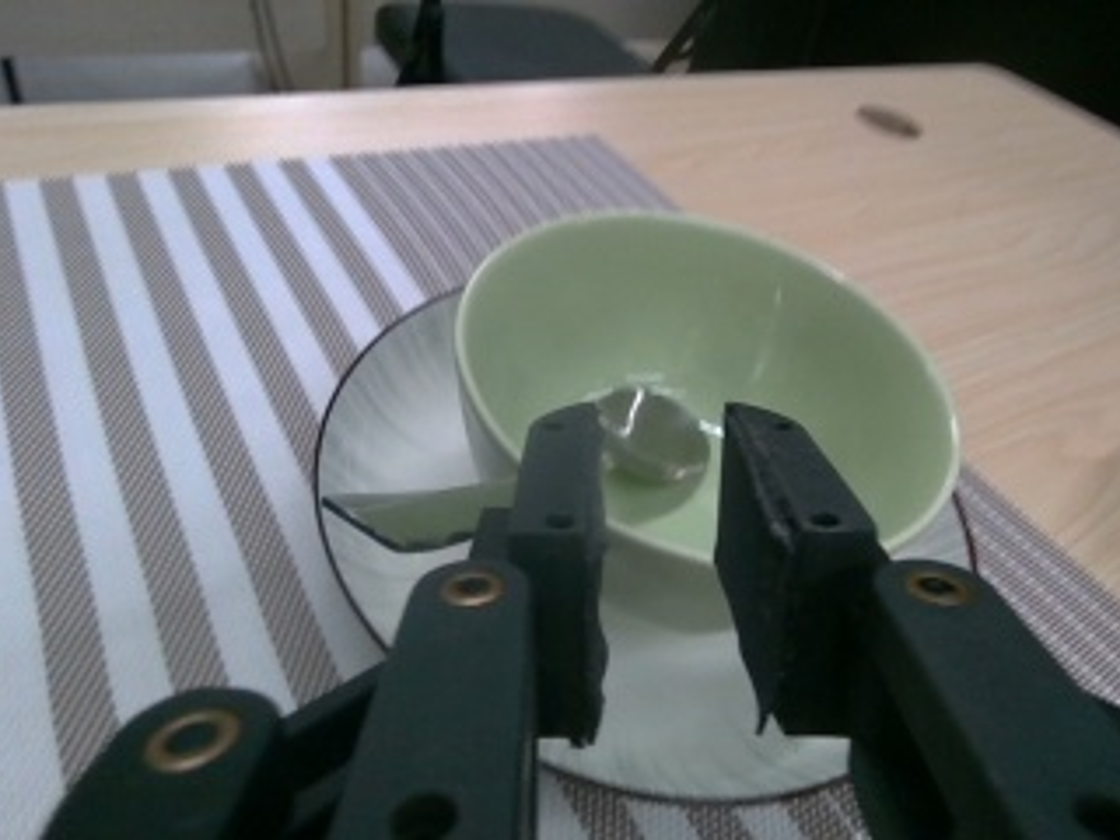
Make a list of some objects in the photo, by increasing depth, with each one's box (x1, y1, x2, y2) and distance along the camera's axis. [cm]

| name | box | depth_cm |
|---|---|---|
| white plate | [315, 298, 970, 802] | 17.3 |
| metal spoon | [322, 385, 710, 553] | 22.9 |
| light green bowl | [455, 214, 959, 564] | 23.3 |
| gray chair | [374, 0, 651, 84] | 108.0 |

